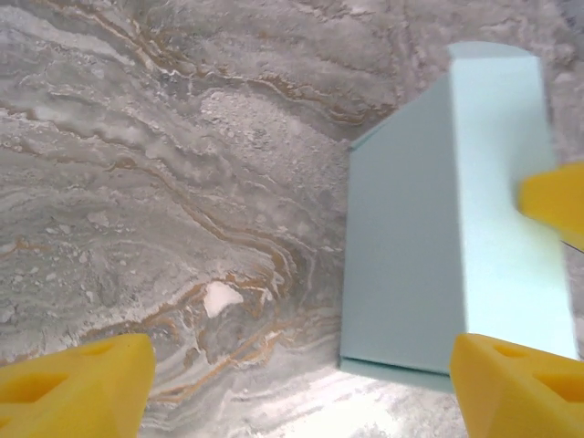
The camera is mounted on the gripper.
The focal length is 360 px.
end effector to the paper box at (429, 228) axial	7.8 cm.
the paper box at (429, 228) side relative to gripper (left/right)	Right.
